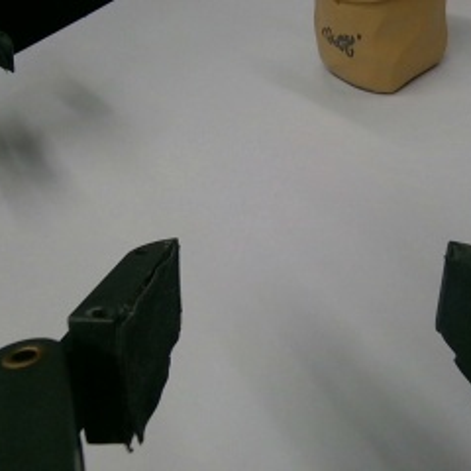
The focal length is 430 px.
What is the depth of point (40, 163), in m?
0.331
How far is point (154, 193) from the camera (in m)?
0.268
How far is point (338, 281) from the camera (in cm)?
19.1
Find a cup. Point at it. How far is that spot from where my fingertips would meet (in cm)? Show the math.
Where the fingertips would meet: pixel (301, 268), depth: about 11.2 cm
Cup: pixel (381, 40), depth: about 24.0 cm
Forward = object depth - fingertip depth = 24.0 - 11.2 = 12.8 cm
Right of the fingertips: about 5.6 cm
Down from the fingertips: about -11.9 cm
Total distance = sqrt(forward^2 + right^2 + down^2) = sqrt(12.8^2 + 5.6^2 + (-11.9)^2) = 18.4 cm
